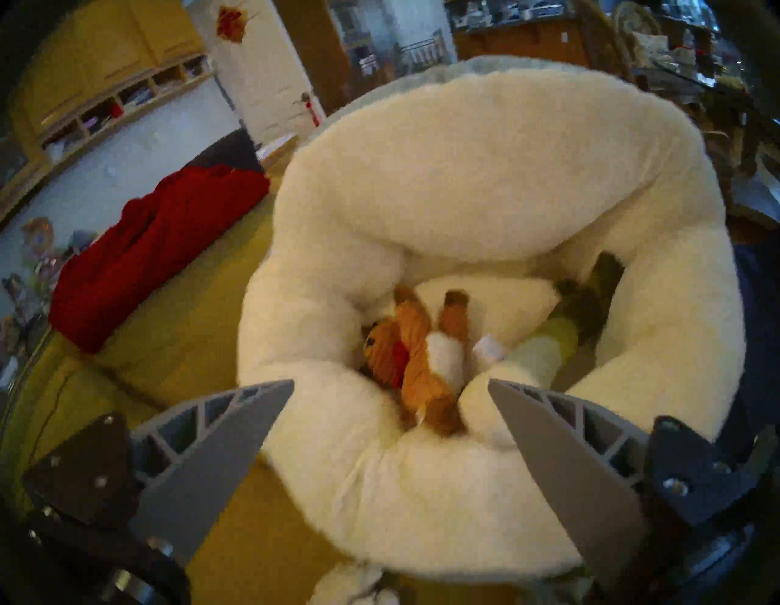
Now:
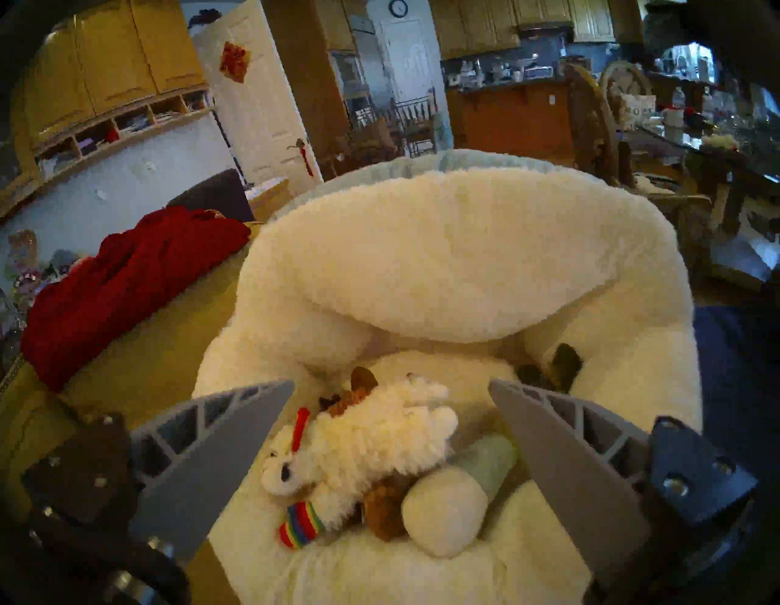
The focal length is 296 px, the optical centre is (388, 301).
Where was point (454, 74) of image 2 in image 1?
[459, 16]
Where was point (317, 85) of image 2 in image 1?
[317, 37]
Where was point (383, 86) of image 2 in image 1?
[386, 32]
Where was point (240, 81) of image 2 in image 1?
[239, 42]
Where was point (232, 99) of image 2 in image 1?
[231, 61]
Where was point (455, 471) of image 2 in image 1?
[507, 369]
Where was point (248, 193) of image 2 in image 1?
[257, 154]
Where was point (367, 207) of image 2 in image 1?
[403, 117]
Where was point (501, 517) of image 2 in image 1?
hidden
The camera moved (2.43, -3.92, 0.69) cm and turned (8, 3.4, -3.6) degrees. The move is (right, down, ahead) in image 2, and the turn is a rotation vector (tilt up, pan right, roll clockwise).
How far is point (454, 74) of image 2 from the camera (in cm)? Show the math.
Match in image 1: (459, 16)
Lens distortion: too large to triangulate
Estimated depth ≈ 423.4 cm
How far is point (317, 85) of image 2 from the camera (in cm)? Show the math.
Match in image 1: (317, 37)
Lens distortion: too large to triangulate
Estimated depth ≈ 285.4 cm
